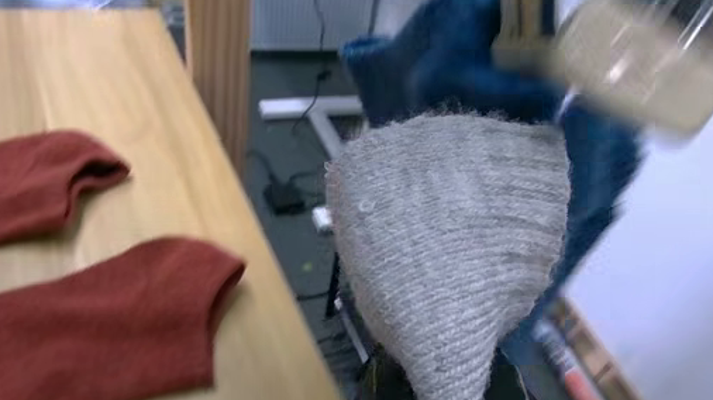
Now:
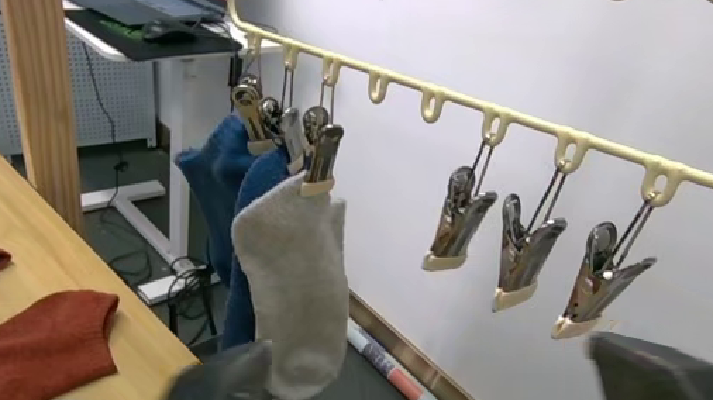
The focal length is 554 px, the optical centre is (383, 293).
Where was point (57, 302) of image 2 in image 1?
[163, 251]
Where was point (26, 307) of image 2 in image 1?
[125, 249]
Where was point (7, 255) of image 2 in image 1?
[125, 167]
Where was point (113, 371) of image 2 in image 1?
[208, 384]
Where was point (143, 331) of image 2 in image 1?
[268, 322]
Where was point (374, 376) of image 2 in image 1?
[545, 373]
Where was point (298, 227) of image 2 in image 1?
moved
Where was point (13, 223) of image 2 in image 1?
[151, 122]
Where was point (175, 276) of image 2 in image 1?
hidden
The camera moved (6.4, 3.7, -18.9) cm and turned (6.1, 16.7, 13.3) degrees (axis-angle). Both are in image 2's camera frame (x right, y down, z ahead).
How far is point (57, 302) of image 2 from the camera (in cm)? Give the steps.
In image 1: (163, 251)
Lens distortion: small
With the camera's turn undone = (163, 251) rotated by (-6.1, -16.7, -13.3) degrees = (-52, 390)
Parallax in x = -52 − 57 = -109 px
Pixels from centre = -52 − 383 = -435 px
Depth = (focal length × move right − pixels from centre × move ahead) / parallax = (554 × 6.4 − (-435) × (-18.9)) / (-109) = (3545.6 − 8221.5) / (-109) = -4675.9 / (-109) = 42.9 cm
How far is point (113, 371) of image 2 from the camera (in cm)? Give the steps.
In image 1: (208, 384)
Lens distortion: small
With the camera's turn undone = (208, 384) rotated by (-6.1, -16.7, -13.3) degrees = (39, 530)
Parallax in y = 530 − 371 = 159 px
Pixels from centre = 530 − 293 = 237 px
Depth = (focal length × move down − pixels from centre × move ahead) / parallax = (554 × 3.7 − 237 × (-18.9)) / 159 = (2049.8 − (-4479.3)) / 159 = 6529.1 / 159 = 41.1 cm
